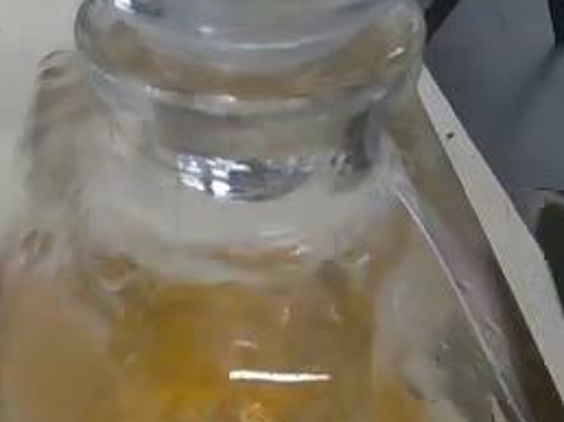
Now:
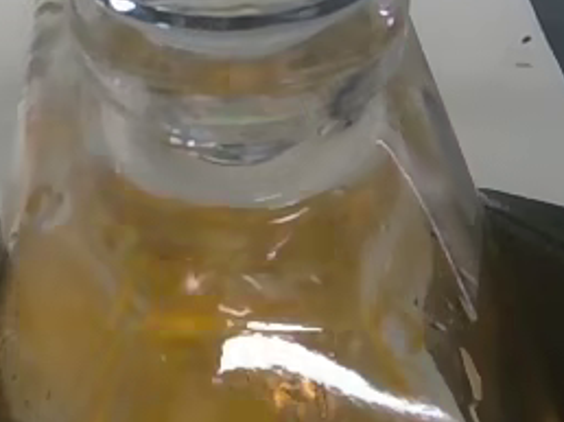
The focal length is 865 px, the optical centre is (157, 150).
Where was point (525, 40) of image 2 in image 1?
[452, 137]
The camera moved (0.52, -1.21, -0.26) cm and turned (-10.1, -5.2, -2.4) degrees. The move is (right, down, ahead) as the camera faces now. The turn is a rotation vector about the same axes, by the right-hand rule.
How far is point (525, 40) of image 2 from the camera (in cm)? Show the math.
In image 1: (452, 137)
Lens distortion: small
Without the rotation = (452, 137) rotated by (10.1, 5.2, 2.4) degrees = (553, -6)
Shift in y = -6 - 40 = -46 px
Pixels from centre = -6 - 150 = -156 px
Depth = (focal length * move down - pixels from centre * move ahead) / shift = (865 * (-1.21) - (-156) * (-0.26)) / (-46) = (-1046.65 - 40.56) / (-46) = -1087.21 / (-46) = 23.6 cm
